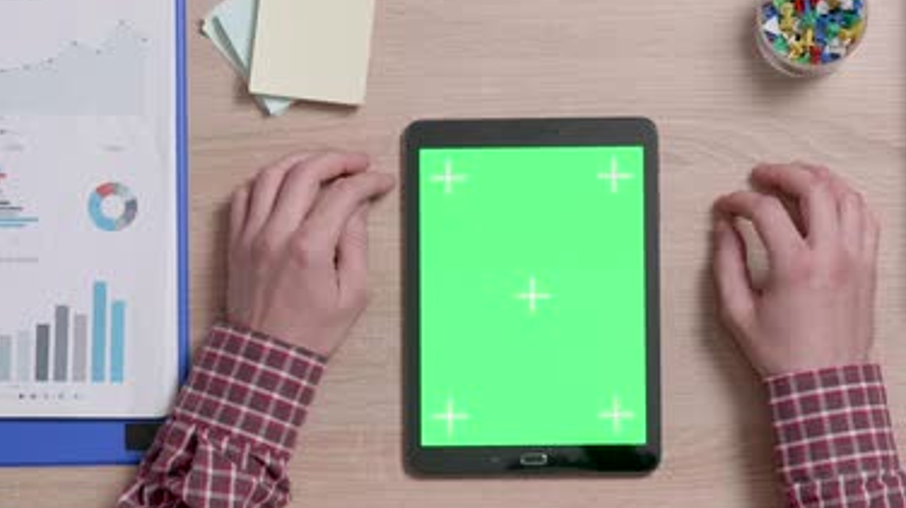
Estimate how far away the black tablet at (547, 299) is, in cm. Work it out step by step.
Edges: (530, 117), (530, 473)
Actual size ≈ 29.1 cm
Size in pixels = 473 − 117 = 356 px
Focal length ≈ 1170 px
Distance from the camera = focal length × actual size ÷ size in pixels = 1170 × 29.1 ÷ 356 = 95.6 cm
